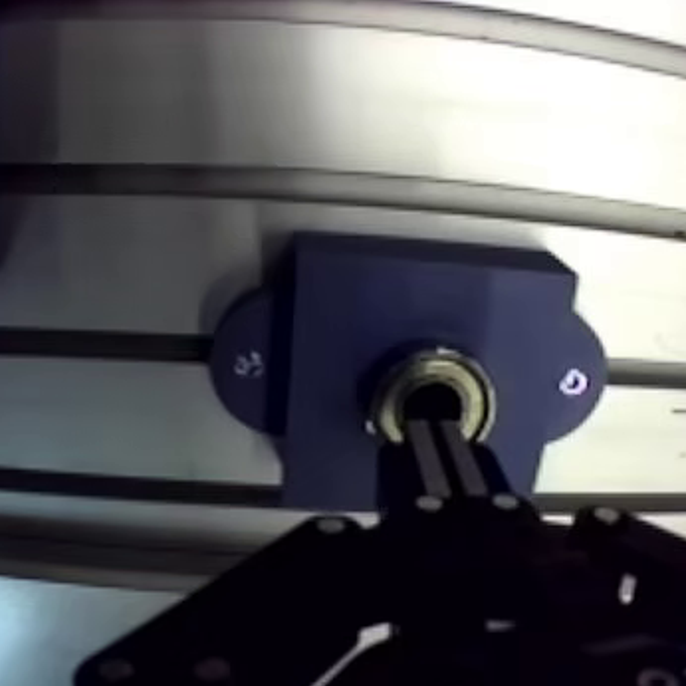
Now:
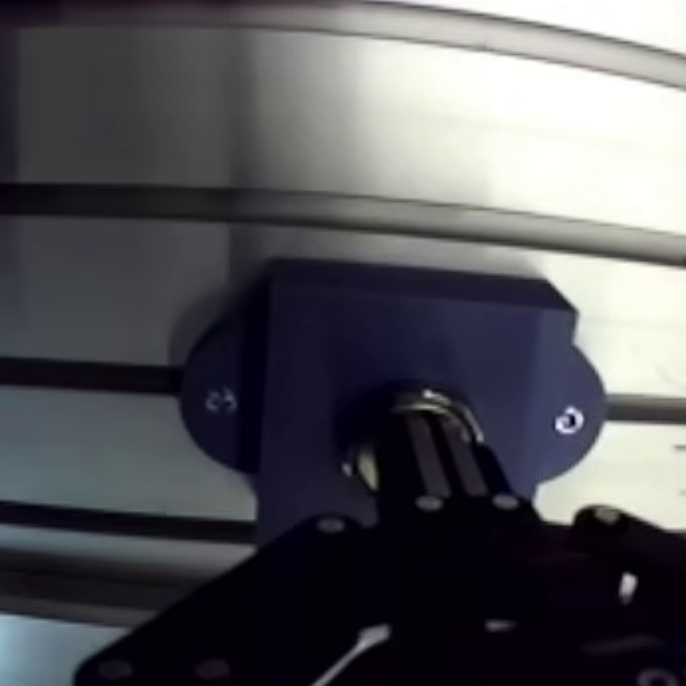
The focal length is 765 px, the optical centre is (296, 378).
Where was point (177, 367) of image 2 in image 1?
[207, 336]
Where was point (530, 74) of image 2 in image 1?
[528, 61]
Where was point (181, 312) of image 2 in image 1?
[210, 283]
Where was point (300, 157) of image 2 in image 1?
[320, 138]
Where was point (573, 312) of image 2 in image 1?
[574, 280]
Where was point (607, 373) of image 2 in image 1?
[607, 339]
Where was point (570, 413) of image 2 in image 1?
[573, 375]
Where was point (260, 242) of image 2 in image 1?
[285, 217]
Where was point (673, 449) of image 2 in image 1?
[671, 412]
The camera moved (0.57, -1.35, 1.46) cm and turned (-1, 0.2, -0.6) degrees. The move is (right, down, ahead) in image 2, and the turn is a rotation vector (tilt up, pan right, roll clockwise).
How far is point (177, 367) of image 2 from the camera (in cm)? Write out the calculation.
Match in image 1: (207, 336)
Lens distortion: small
With the camera's turn undone = (207, 336) rotated by (1, -0.2, 0.6) degrees = (205, 322)
Disparity in y = 322 - 367 = -45 px
Pixels from centre = 322 - 378 = -56 px
Depth = (focal length * move down - pixels from centre * move ahead) / disparity = (765 * (-1.35) - (-56) * 1.46) / (-45) = (-1032.75 - (-81.76)) / (-45) = -950.99 / (-45) = 21.1 cm
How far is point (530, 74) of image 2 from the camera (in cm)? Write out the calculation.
Match in image 1: (528, 61)
Lens distortion: too large to triangulate
Depth ≈ 17.4 cm
